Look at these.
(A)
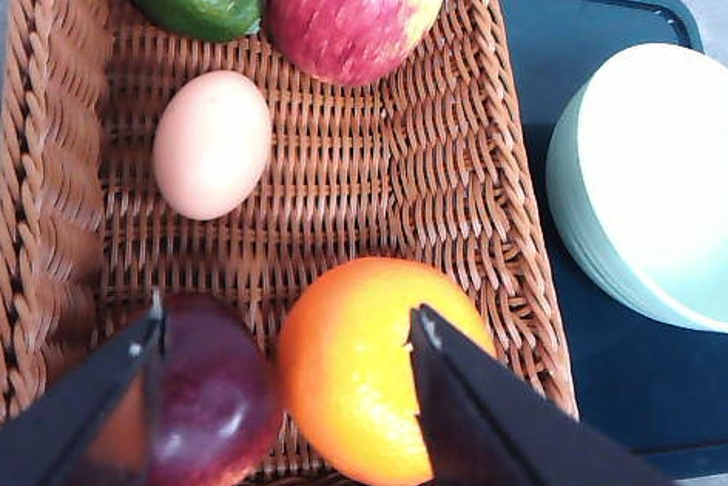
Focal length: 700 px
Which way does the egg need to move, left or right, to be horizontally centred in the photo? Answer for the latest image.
right
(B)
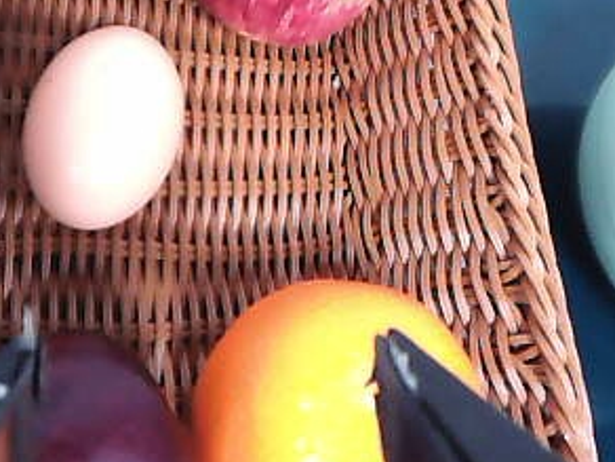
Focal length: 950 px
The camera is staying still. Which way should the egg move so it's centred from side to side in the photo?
right
